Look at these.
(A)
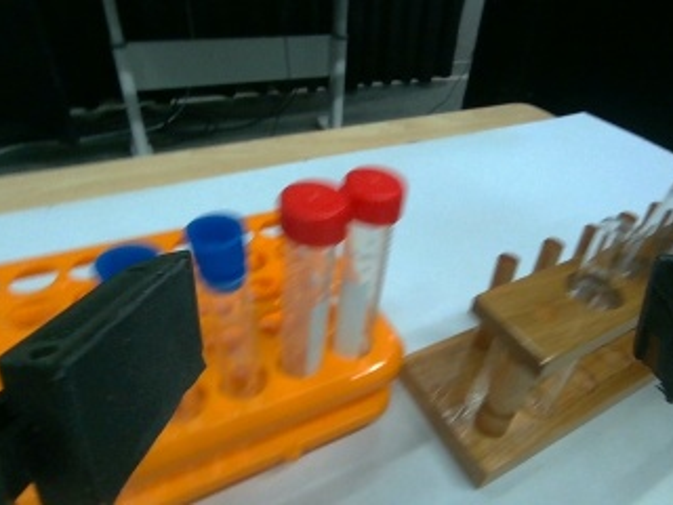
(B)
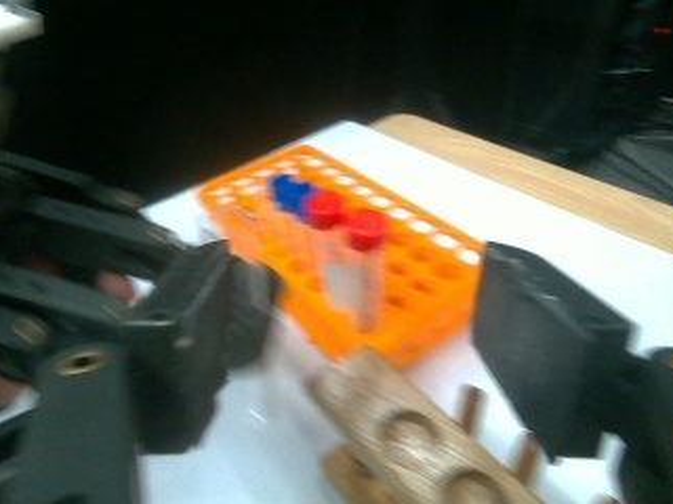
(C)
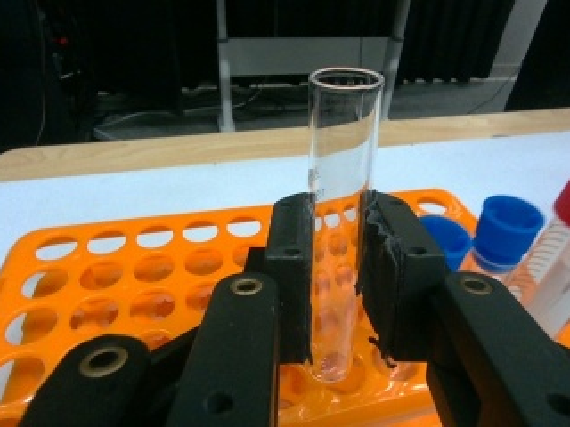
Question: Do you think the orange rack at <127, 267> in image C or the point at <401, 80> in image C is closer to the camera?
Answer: The orange rack at <127, 267> in image C.

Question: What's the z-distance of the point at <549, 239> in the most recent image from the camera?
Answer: 118 mm.

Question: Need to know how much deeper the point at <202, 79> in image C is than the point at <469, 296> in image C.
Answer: 1986 mm.

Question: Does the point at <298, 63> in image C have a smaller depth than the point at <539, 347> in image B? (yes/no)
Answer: No.

